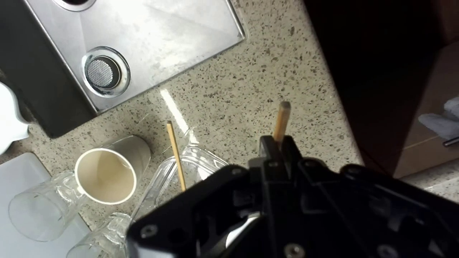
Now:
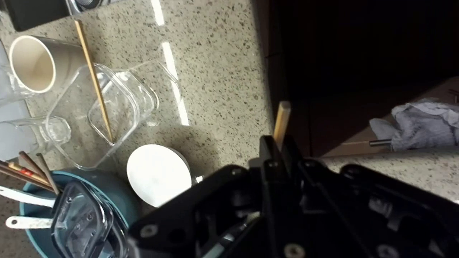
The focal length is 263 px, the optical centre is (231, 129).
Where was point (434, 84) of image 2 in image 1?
[430, 61]
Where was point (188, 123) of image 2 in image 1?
hidden
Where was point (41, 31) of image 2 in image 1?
[83, 132]
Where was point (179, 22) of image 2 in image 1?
[244, 85]
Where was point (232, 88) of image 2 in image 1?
[314, 134]
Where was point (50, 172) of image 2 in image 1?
out of view
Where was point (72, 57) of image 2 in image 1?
[140, 151]
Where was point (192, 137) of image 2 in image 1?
hidden
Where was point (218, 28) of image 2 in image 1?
[289, 81]
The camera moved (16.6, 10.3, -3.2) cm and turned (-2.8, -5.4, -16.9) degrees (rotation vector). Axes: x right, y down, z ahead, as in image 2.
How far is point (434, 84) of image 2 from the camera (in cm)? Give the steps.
Match in image 1: (430, 61)
Lens distortion: small
With the camera's turn undone = (430, 61) rotated by (2.8, 5.4, 16.9) degrees = (489, 112)
Disparity in x = 489 - 434 = 55 px
Pixels from centre = 489 - 231 = 258 px
Depth = (focal length * move right - pixels from centre * move ahead) / disparity = (263 * 16.6 - 258 * (-3.2)) / 55 = (4365.8 - (-825.6)) / 55 = 5191.4 / 55 = 94.4 cm
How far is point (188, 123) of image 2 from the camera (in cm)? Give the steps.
Match in image 1: hidden, so can't triangulate
Depth by eye: about 48.6 cm
